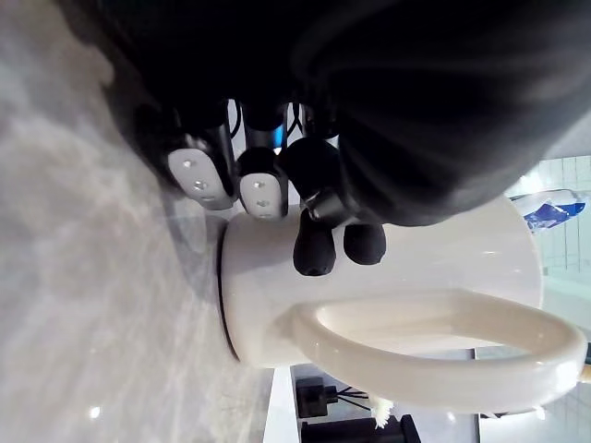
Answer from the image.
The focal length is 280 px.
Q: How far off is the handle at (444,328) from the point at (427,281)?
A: 2.3 cm
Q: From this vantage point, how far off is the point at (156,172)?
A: 9.1 cm
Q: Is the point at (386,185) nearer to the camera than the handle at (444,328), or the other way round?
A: the point at (386,185)
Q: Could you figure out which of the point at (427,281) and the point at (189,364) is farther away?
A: the point at (427,281)
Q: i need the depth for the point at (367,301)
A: 13.5 cm
